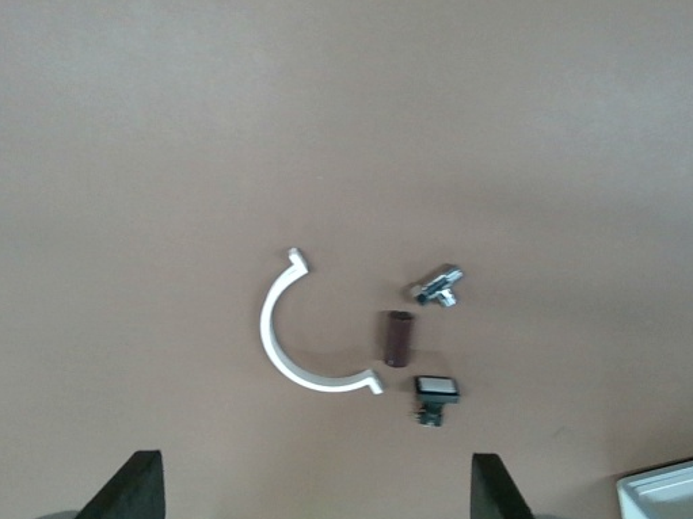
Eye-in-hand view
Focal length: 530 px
Distance of point (616, 488) from the lens? (in centimetres) 68.3 centimetres, roughly.
Can you tell me which is farther away, point (381, 92) or point (430, 430)? Point (430, 430) is deeper.
Estimate how far from the lens point (421, 247) is. (in centimetres) Roughly 59.7 centimetres from the viewpoint.
camera to point (629, 290) distance pls
(in centimetres) Approximately 61.2 centimetres.
Along the viewing direction, how far away is point (326, 6)? (in centimetres) It's roughly 53.3 centimetres from the lens.
Say the depth of point (87, 374). (in centimetres) Depth: 63.1 centimetres.
